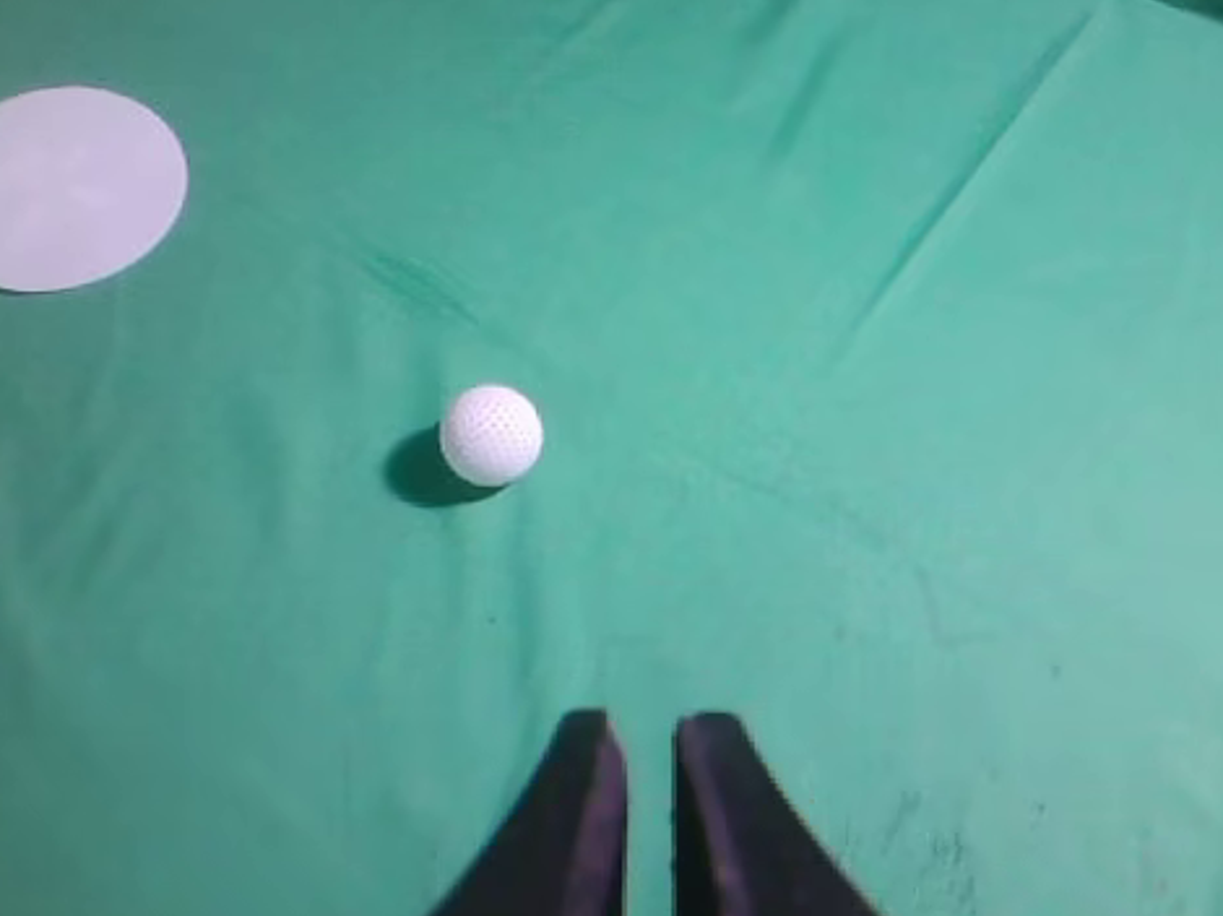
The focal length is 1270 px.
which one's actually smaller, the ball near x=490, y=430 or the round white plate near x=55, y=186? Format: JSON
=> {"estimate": "ball"}
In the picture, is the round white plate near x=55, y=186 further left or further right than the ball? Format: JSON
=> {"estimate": "left"}
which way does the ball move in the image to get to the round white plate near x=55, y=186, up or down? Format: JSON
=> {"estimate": "up"}
